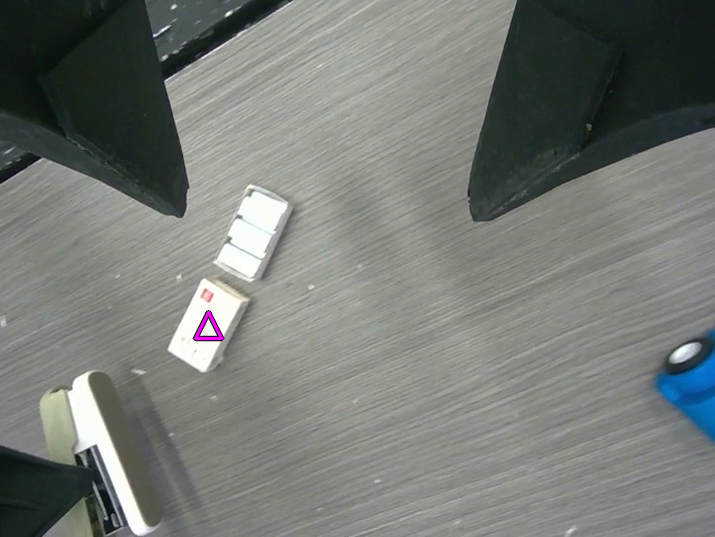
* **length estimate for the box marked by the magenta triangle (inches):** 2
